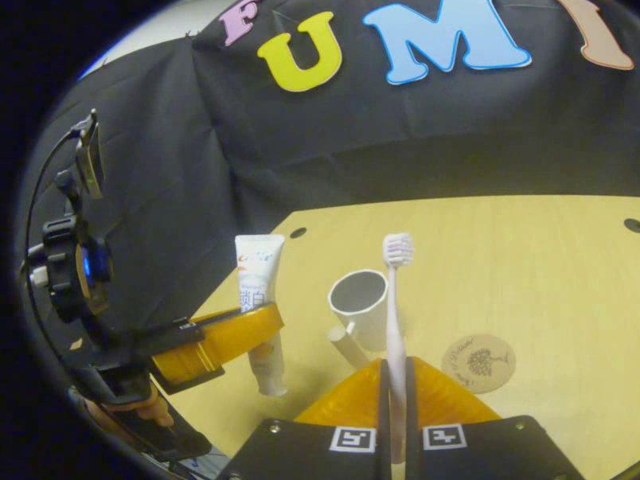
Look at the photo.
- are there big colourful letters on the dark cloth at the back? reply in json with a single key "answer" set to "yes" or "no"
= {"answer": "yes"}
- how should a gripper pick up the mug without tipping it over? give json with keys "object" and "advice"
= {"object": "mug", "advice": "grip it firmly by the handle or around the body, keep it upright and lift slowly"}
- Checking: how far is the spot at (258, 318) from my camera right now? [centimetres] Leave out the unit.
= 20.8
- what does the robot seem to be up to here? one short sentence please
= it seems to be handling toothbrushing items, with one gripper on a toothbrush and another on a tube.
